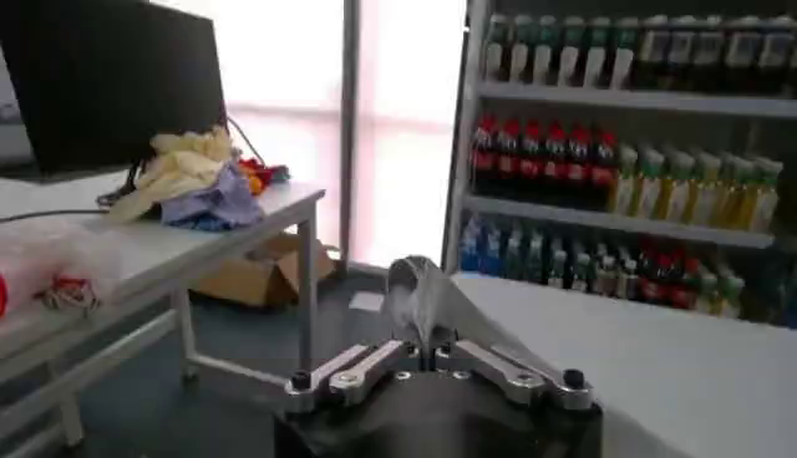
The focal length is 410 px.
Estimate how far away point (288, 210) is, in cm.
93.5
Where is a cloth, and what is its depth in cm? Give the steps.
Location: (222, 205)
Edges: (185, 226), (248, 188)
Size in the image = sqrt((248 - 185)^2 + (226 - 188)^2) = 74 px
Physical size ≈ 14.0 cm
Distance from the camera = focal length * physical size / size in the image = 410 * 14.0 / 74 = 77.6 cm
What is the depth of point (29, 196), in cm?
87.8
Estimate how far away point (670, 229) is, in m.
1.199
